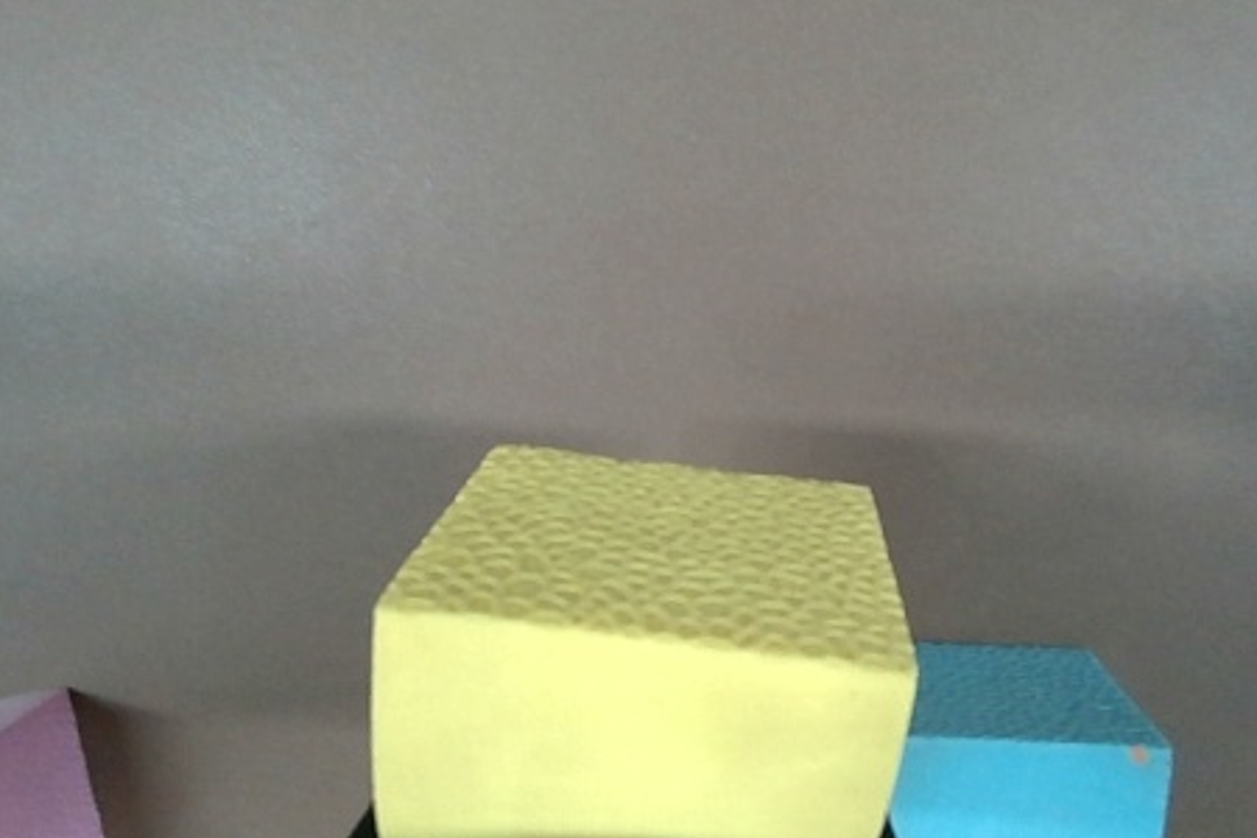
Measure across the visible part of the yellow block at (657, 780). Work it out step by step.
True size ≈ 5.9 cm
Opposite edges: (374, 747), (888, 807)
Size in pixels = √((888 - 374)² + (807 - 747)²) = 517 px
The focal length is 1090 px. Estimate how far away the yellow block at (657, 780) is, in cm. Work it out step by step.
Depth = focal length × true size / size in pixels = 1090 × 5.9 / 517 = 12.4 cm
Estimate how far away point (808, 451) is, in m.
0.272
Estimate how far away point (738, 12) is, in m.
0.255
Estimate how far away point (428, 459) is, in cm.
27.5
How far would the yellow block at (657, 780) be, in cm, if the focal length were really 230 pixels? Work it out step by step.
Depth = focal length × true size / size in pixels = 230 × 5.9 / 517 = 2.6 cm
